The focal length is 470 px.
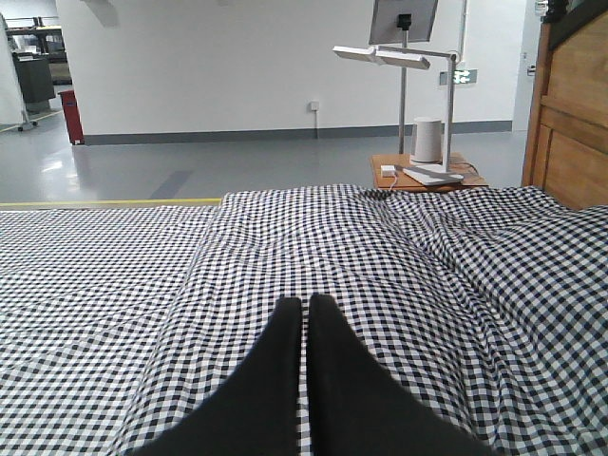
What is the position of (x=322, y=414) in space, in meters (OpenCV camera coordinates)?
(0.004, 0.036, 0.085)

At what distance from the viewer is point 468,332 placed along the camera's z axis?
0.797 meters

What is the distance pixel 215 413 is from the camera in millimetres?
69

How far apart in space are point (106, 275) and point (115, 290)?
9.2cm

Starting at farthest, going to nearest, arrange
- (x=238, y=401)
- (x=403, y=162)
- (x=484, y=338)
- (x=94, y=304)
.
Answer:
1. (x=403, y=162)
2. (x=94, y=304)
3. (x=484, y=338)
4. (x=238, y=401)

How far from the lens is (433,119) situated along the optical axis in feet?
6.271

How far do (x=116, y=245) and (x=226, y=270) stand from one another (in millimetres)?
483

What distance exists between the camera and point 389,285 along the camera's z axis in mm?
807

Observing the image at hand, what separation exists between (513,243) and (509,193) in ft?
1.824

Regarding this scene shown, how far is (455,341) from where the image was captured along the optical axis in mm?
741

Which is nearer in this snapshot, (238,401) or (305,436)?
(238,401)

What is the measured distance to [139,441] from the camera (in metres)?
0.585

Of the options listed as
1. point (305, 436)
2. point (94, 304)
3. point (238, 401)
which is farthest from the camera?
point (94, 304)

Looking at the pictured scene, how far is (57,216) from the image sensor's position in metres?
1.593

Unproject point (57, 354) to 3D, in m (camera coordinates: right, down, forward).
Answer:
(-0.454, 0.262, 0.881)

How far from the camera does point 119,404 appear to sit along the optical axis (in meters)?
0.757

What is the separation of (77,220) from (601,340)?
4.779ft

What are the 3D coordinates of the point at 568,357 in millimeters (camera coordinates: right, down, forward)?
(376, 204, 672)

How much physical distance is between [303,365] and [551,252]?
84.5cm

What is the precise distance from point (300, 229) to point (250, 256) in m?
0.173

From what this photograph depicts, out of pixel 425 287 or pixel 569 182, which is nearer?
pixel 425 287

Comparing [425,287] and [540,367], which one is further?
[425,287]

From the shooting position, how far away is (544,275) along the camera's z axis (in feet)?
2.582
